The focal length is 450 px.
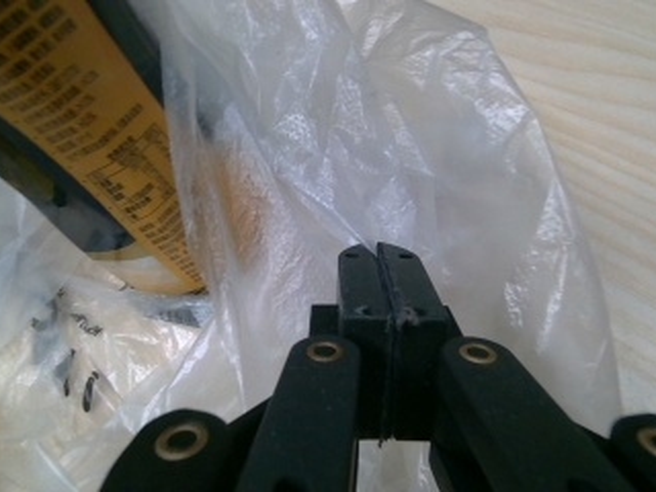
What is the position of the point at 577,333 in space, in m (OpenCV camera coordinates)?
(0.058, 0.020, 0.104)

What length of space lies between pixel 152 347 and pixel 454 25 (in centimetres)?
16.6

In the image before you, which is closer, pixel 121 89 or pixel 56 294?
pixel 121 89

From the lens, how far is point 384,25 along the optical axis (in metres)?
0.186

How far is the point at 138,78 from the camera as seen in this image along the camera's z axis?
95mm

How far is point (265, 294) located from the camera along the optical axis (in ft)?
0.448

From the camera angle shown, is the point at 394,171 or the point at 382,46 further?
the point at 382,46

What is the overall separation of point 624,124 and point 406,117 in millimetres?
72

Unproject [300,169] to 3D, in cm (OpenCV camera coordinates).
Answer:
(-1.0, -2.8, 16.1)

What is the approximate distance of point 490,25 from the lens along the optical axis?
6.99 inches

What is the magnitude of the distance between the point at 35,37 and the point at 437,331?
3.29 inches

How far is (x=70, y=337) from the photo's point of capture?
14.9 cm

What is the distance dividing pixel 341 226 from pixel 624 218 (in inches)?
3.37

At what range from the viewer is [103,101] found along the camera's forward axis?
0.090 m

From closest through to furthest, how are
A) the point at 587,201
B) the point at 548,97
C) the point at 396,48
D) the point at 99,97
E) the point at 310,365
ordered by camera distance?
1. the point at 310,365
2. the point at 99,97
3. the point at 587,201
4. the point at 548,97
5. the point at 396,48

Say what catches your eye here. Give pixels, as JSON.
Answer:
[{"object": "film", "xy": [388, 132]}]

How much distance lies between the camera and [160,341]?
138mm

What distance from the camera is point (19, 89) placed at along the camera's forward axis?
7.8 centimetres
